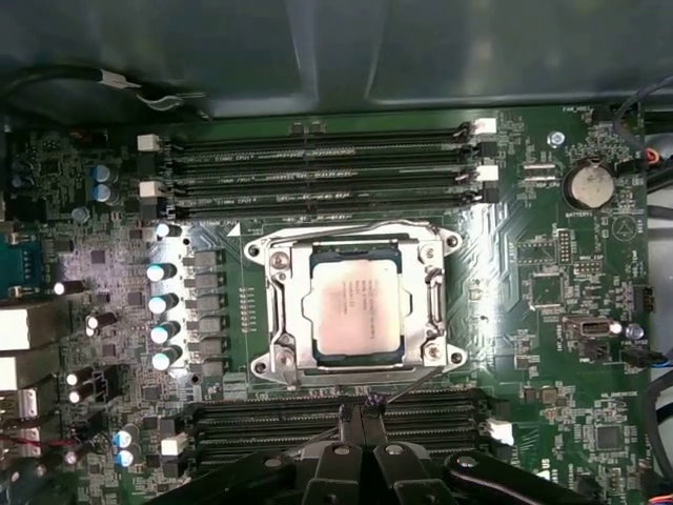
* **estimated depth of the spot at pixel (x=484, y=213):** 0.201 m
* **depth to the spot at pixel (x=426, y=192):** 0.198 m
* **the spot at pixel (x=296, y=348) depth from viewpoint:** 0.198 m
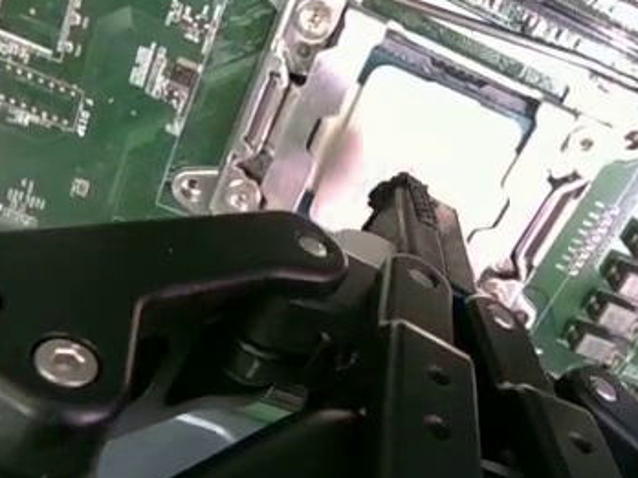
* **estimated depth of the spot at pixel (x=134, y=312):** 0.085 m
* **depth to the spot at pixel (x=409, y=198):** 0.156 m
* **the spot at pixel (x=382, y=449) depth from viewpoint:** 0.076 m
